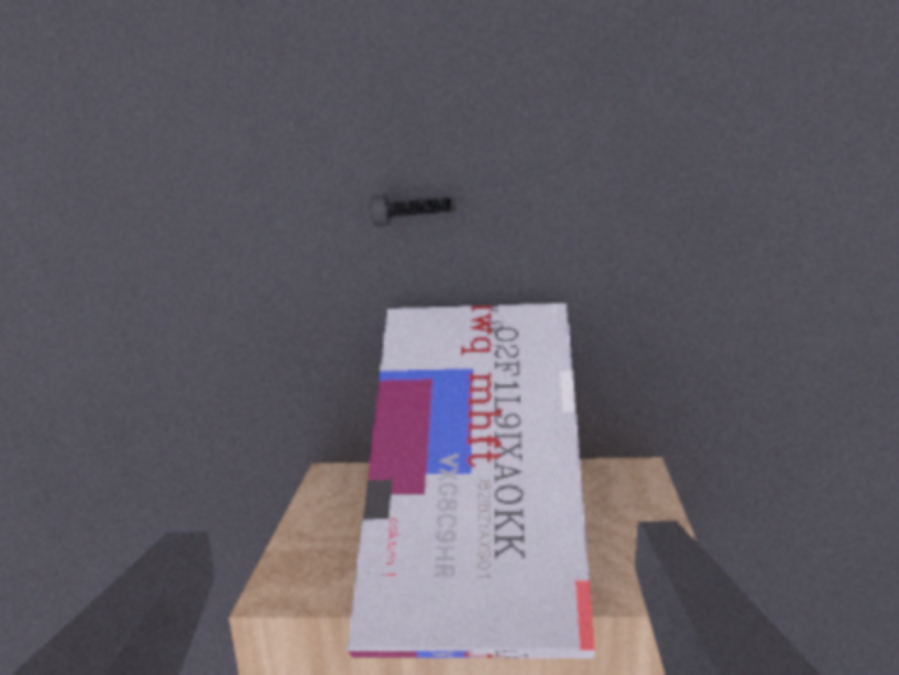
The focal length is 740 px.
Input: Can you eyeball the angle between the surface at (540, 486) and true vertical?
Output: 32 deg
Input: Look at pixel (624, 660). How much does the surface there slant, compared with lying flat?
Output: 0 deg
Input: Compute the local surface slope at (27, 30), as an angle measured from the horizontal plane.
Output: 0 deg
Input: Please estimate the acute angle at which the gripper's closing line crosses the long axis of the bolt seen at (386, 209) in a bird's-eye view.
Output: 4 deg
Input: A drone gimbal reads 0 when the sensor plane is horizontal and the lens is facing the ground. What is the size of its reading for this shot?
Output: 19 deg
